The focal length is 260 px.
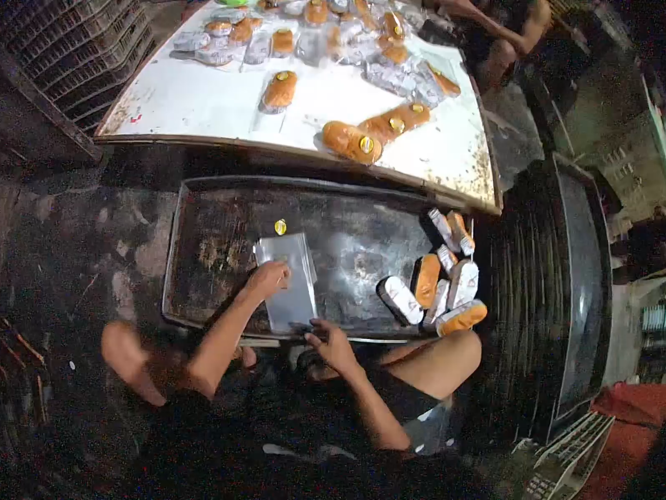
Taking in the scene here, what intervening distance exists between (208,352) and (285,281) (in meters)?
0.266

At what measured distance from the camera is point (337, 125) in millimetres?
525

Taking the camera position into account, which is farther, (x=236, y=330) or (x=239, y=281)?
(x=239, y=281)

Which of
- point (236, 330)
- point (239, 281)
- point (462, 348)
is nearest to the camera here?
point (236, 330)

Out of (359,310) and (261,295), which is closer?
(261,295)

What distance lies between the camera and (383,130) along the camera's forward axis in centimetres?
54.1

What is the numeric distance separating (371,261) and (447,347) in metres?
0.292

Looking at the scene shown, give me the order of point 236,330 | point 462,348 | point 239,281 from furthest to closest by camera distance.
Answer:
point 239,281 > point 462,348 > point 236,330

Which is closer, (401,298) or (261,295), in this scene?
(261,295)

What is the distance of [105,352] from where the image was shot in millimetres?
302

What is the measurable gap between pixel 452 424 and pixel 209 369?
0.905m

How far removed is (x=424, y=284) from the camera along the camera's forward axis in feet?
2.130

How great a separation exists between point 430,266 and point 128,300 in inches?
37.55

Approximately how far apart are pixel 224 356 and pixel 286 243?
329 mm

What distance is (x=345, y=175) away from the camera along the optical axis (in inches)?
27.50

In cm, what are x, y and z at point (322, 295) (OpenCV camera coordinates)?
(-2.6, 11.1, 62.7)

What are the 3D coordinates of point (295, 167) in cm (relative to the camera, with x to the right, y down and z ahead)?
(-10.3, -23.2, 68.7)

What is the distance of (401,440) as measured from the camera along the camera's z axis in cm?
34.8

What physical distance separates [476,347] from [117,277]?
110.0cm

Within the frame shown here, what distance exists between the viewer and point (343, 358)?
16.88 inches

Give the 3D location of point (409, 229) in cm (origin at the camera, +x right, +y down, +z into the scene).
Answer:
(21.7, -5.9, 70.5)

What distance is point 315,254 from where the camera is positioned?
64.4 centimetres

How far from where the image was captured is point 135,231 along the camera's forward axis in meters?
0.708
